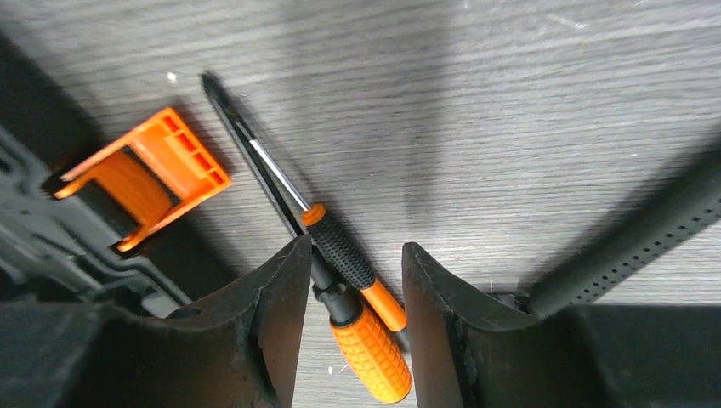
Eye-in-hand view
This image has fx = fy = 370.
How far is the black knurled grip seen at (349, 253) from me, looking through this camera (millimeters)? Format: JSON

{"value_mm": 160}

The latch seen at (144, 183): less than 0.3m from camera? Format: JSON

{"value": true}

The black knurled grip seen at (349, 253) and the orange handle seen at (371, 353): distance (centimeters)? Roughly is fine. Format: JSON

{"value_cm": 6}

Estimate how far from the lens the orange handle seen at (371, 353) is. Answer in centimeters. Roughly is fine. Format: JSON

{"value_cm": 18}

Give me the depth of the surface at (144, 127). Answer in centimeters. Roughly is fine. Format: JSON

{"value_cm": 13}

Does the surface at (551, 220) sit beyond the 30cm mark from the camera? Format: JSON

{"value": false}

